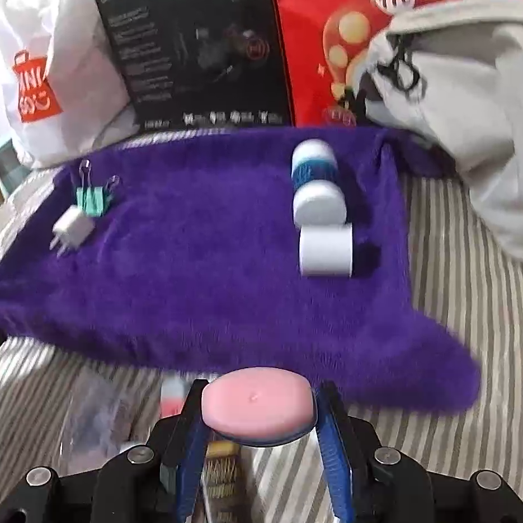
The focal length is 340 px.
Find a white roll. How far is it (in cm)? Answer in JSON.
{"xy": [327, 248], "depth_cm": 19.7}
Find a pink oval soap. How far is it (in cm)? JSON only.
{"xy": [249, 405], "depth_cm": 9.5}
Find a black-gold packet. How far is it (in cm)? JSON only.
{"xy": [227, 508], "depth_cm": 14.1}
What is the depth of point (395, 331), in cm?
14.8
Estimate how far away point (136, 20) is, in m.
0.265
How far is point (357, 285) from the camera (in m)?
0.206
